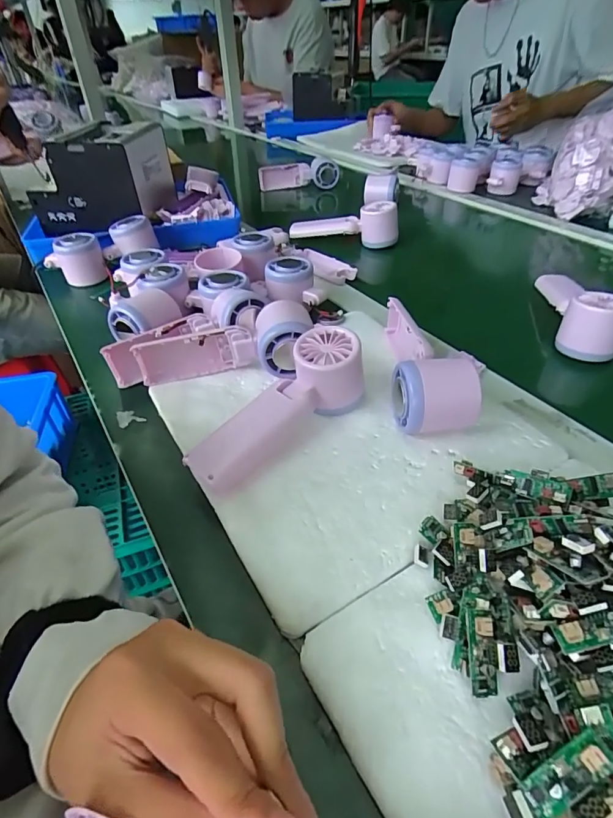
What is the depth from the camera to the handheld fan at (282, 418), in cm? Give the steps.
Edge pixels: (187, 467), (361, 347)
Physical size across the view ~ 16.1 cm
Size in the image = sqrt((361 - 187)**2 + (467 - 347)**2) = 211 px
Focal length ~ 440 px
Depth = focal length * physical size / size in the image = 440 * 16.1 / 211 = 33.6 cm
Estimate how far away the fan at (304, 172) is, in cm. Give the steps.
Edge pixels: (258, 175), (339, 173)
Physical size across the view ~ 17.3 cm
Size in the image = sqrt((339 - 258)**2 + (175 - 173)**2) = 81 px
Depth = focal length * physical size / size in the image = 440 * 17.3 / 81 = 94.0 cm
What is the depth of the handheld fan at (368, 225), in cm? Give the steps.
Edge pixels: (290, 226), (398, 225)
Physical size across the view ~ 16.9 cm
Size in the image = sqrt((398 - 290)**2 + (226 - 225)**2) = 108 px
Depth = focal length * physical size / size in the image = 440 * 16.9 / 108 = 68.9 cm
